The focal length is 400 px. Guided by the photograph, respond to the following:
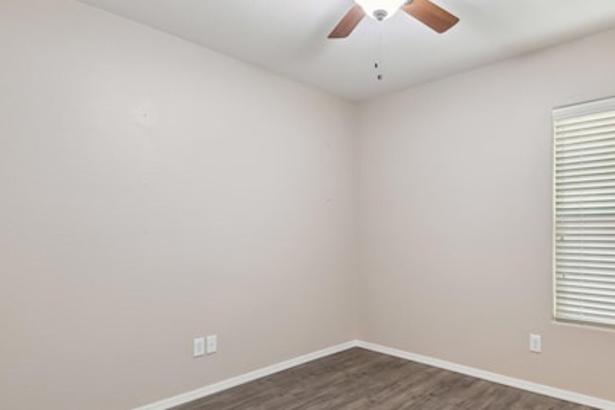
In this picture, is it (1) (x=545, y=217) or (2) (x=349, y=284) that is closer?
(1) (x=545, y=217)

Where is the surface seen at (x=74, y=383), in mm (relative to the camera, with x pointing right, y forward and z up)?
(-1376, 2531, -1082)

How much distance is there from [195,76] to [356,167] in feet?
6.08

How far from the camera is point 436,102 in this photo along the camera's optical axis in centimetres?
358

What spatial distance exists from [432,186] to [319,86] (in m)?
1.45

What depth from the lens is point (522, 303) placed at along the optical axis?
289cm

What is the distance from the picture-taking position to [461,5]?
2.41m

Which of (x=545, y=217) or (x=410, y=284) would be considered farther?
(x=410, y=284)

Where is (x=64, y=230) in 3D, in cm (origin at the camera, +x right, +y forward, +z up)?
(-141, 256, -16)

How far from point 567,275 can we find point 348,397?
186 centimetres

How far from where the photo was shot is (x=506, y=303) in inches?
118

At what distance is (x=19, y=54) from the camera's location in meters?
2.49

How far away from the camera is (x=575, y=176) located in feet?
8.82

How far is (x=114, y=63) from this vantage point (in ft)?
9.22

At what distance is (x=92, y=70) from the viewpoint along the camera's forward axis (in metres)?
2.72

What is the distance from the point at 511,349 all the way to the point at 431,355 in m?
0.77

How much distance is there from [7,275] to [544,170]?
3503 millimetres

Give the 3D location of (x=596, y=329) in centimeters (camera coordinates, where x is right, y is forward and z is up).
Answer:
(203, 251, -87)

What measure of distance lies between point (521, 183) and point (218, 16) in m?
2.47

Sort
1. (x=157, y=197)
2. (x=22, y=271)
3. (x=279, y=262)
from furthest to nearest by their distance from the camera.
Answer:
(x=279, y=262) → (x=157, y=197) → (x=22, y=271)

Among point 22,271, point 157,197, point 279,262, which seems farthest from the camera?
point 279,262

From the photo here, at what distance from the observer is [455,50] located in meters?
2.97
